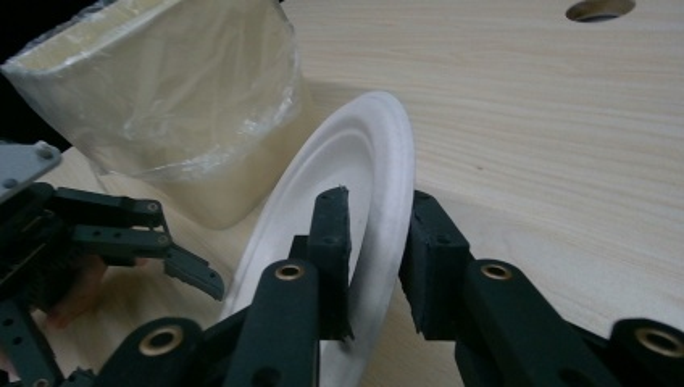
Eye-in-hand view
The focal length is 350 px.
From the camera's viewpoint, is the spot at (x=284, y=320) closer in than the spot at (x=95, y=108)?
Yes
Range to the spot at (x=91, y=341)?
Around 239 millimetres
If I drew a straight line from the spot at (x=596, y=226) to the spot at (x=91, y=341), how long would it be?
Around 319 millimetres
